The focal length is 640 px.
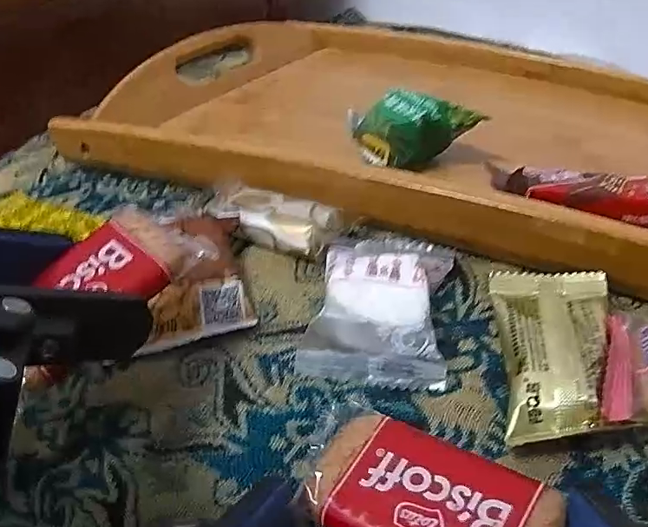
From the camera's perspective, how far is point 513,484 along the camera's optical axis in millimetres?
132

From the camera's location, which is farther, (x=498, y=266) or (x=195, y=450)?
(x=498, y=266)

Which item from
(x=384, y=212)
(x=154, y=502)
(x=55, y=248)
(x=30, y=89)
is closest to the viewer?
(x=154, y=502)

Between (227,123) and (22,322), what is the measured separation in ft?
0.82

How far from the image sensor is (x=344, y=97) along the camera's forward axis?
0.39 meters

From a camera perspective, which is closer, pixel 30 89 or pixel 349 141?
pixel 349 141

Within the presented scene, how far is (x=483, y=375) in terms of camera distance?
194 millimetres

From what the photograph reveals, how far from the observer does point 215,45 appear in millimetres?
425

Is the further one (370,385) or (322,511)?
(370,385)

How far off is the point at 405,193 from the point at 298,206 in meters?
0.04

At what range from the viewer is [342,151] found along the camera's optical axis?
315 mm

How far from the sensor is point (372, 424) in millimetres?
150

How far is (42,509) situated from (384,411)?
0.10m

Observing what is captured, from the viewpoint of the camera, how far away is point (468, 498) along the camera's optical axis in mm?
131

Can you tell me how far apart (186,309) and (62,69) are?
358 mm

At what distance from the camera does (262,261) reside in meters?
0.25

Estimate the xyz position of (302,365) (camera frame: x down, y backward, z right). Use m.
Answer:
(0.031, -0.195, -0.007)

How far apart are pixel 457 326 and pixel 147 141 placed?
0.581ft

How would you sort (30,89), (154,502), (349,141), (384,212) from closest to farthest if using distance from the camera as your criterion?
(154,502) → (384,212) → (349,141) → (30,89)

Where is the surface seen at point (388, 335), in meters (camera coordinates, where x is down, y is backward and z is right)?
(0.021, -0.192, 0.019)

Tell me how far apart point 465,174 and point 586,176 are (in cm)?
5.7

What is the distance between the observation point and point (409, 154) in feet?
0.93

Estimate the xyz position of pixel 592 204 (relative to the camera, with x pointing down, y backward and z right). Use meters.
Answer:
(-0.025, -0.244, 0.107)
